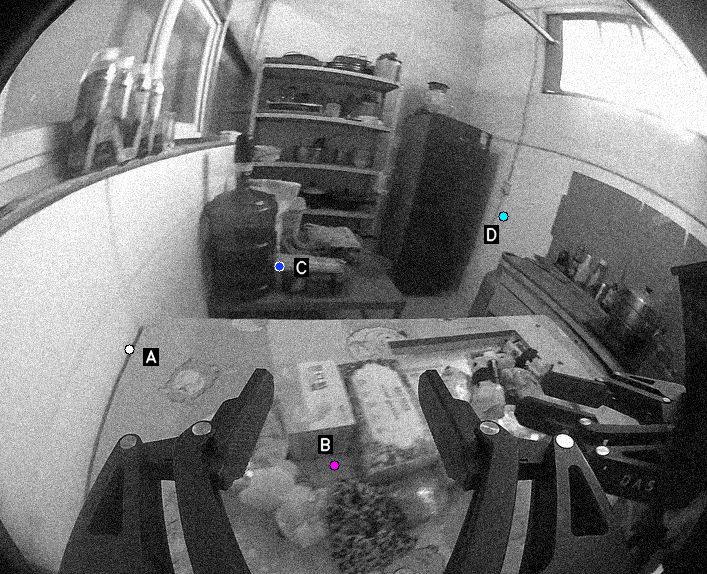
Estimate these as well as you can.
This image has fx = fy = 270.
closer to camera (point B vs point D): point B
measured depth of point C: 40.2 inches
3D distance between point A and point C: 28.2 inches
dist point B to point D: 86.1 inches
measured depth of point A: 13.7 inches
